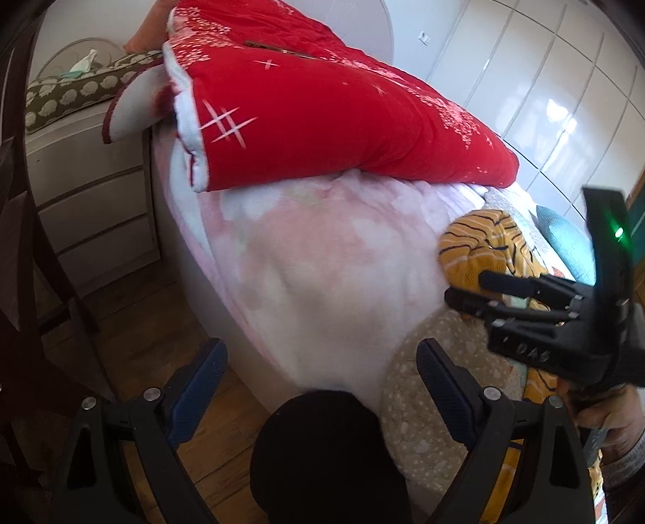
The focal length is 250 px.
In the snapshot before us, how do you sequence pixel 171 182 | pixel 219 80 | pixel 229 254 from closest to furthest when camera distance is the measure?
pixel 219 80
pixel 229 254
pixel 171 182

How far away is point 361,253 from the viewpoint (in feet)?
0.70

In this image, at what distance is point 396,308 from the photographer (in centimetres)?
18.8

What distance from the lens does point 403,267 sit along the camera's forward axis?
0.22 m

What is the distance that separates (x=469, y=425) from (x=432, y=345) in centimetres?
4.2

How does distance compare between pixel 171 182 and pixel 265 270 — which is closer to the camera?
pixel 265 270

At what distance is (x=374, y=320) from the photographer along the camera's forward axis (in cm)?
18.5

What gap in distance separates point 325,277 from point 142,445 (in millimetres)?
174

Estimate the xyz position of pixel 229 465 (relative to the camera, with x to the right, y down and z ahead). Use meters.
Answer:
(-0.216, 0.466, 0.413)

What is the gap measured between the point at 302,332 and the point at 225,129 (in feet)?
0.61

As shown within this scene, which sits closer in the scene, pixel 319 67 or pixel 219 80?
pixel 219 80

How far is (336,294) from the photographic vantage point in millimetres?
198

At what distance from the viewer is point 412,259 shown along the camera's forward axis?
232mm

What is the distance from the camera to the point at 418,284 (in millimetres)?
212

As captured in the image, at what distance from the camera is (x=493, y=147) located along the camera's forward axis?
454 mm

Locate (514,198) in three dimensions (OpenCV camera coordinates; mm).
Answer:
(891, -299, 899)

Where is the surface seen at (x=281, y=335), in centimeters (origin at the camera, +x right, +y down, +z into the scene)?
(-4.3, 7.6, 25.1)

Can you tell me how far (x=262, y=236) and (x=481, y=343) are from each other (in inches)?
8.79

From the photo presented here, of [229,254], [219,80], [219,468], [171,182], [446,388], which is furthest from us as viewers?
[219,468]

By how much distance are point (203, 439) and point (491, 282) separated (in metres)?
0.63

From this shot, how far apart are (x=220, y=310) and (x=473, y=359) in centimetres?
37.9

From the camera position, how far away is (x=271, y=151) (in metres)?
0.19

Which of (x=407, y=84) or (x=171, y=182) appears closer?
(x=171, y=182)
